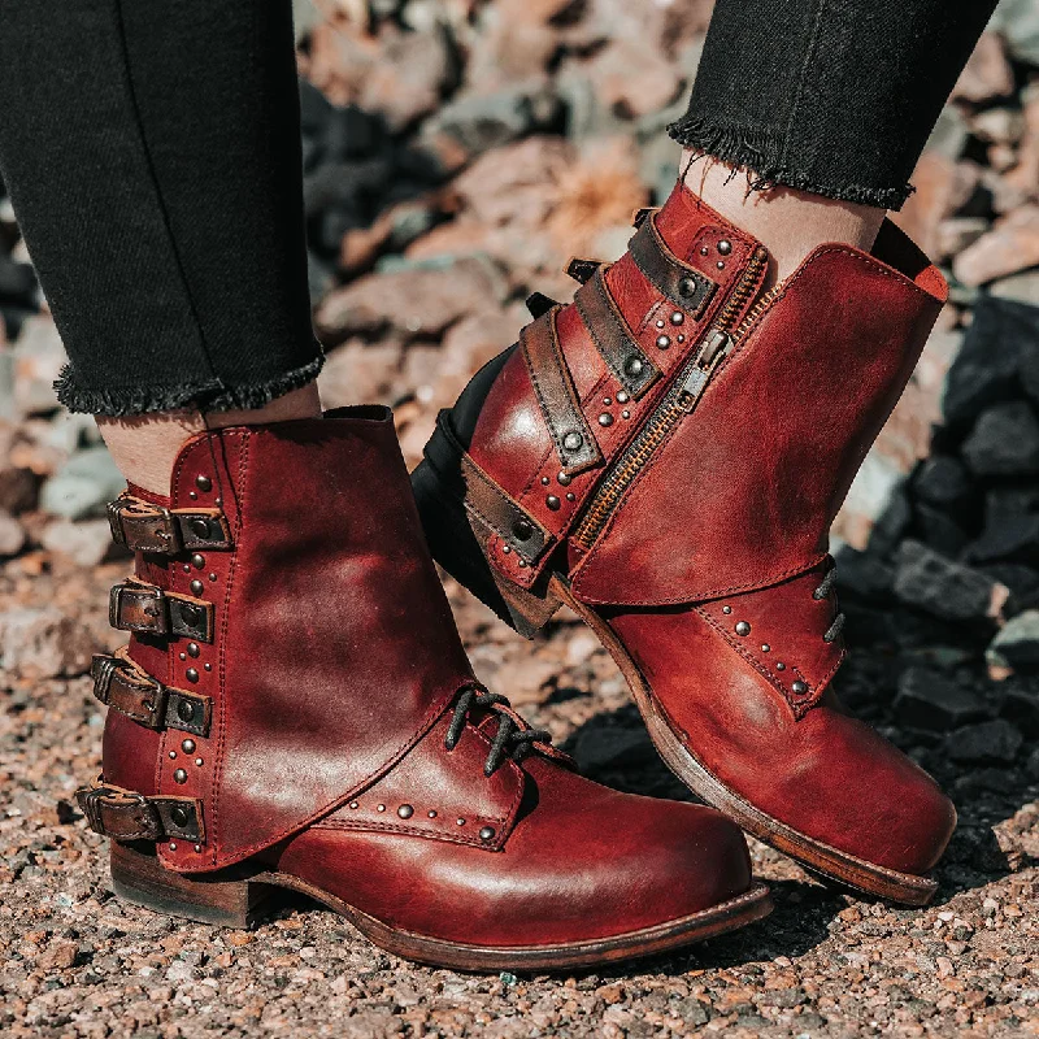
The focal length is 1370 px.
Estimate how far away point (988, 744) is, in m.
2.117
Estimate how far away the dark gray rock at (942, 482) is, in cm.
324.4
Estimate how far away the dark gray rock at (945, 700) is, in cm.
222.3
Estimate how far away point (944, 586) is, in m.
2.699
